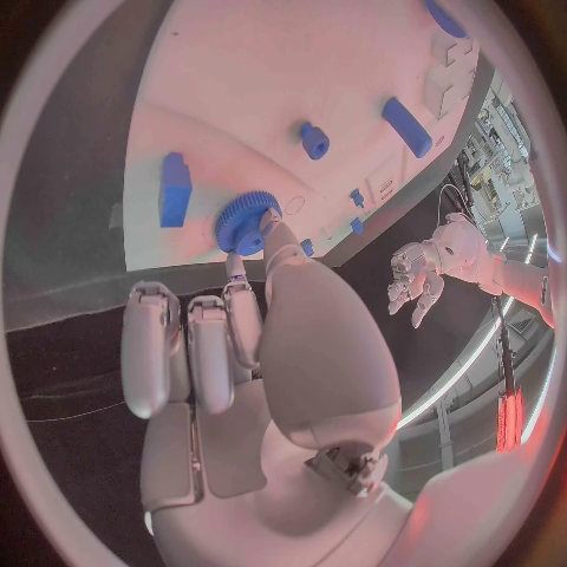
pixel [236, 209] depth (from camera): 108 millimetres
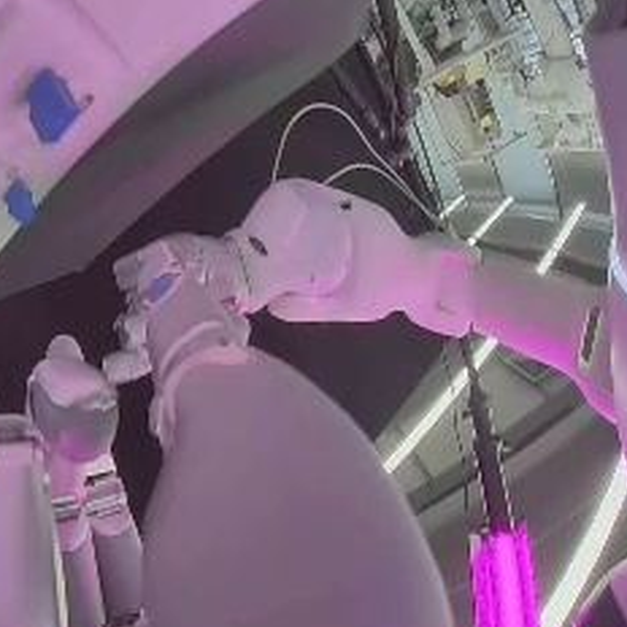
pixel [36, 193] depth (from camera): 250 millimetres
